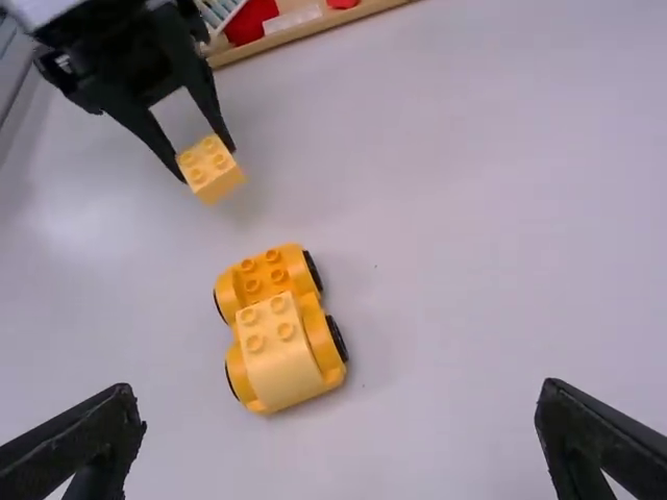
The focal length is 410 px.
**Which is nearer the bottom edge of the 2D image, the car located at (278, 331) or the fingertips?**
the fingertips

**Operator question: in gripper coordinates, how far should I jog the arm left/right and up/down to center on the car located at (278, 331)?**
left by 2.8 centimetres, down by 4.8 centimetres

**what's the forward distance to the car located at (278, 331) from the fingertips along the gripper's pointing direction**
9.3 centimetres

